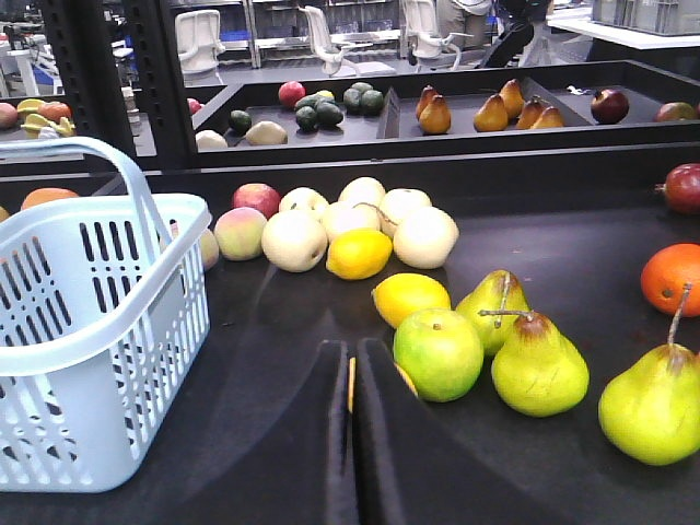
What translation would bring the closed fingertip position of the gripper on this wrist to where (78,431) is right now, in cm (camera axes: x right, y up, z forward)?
(-18.6, -9.8, 26.0)

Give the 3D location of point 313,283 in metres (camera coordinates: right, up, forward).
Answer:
(-0.043, -0.048, 0.701)

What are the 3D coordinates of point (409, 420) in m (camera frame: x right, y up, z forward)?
(0.010, -0.027, 0.084)

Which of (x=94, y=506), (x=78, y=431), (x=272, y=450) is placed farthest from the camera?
(x=94, y=506)

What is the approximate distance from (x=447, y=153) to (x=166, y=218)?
595 mm

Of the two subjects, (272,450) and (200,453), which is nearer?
(272,450)

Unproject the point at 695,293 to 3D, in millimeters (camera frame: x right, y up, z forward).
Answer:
(349, -47, 545)

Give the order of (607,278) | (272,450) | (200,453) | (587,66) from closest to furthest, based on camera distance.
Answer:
(272,450) < (200,453) < (607,278) < (587,66)

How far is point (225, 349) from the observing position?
1.923ft

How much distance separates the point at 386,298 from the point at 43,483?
0.338 m

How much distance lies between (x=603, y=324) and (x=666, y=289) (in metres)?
0.071

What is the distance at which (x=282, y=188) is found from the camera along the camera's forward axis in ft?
3.067

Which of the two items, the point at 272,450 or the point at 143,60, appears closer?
the point at 272,450

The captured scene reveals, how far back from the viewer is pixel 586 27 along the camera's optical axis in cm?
248.6

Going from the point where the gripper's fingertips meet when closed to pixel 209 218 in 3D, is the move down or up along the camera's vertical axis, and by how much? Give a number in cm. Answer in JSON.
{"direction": "up", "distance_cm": 5.9}

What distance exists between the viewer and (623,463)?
1.368 ft

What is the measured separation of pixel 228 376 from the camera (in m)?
0.543

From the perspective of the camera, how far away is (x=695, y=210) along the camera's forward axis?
2.561 ft

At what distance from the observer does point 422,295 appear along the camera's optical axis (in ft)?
1.822

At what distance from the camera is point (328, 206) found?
2.670 ft

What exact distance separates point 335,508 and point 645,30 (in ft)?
8.479

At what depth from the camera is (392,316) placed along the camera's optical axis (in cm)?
56.9

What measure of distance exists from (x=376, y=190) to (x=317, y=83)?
956 millimetres

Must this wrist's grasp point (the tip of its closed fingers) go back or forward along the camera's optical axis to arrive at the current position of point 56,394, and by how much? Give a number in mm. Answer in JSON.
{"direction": "forward", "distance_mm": 242}

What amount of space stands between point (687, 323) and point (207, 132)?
2.978 feet

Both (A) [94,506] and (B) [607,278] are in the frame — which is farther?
(B) [607,278]

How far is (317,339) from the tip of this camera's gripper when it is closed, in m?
0.476
